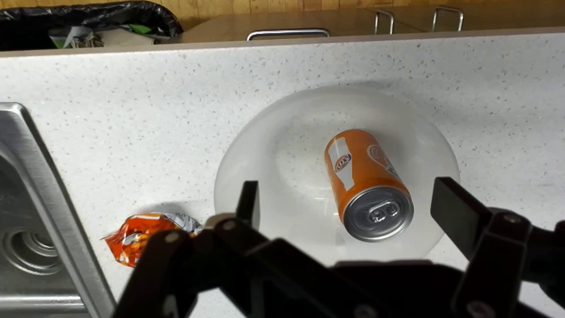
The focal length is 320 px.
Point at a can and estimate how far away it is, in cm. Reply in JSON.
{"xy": [359, 164], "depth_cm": 26.2}
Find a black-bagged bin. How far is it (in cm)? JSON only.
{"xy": [159, 18], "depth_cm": 64.4}
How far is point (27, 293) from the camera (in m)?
0.650
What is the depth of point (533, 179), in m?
0.353
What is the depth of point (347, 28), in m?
0.693
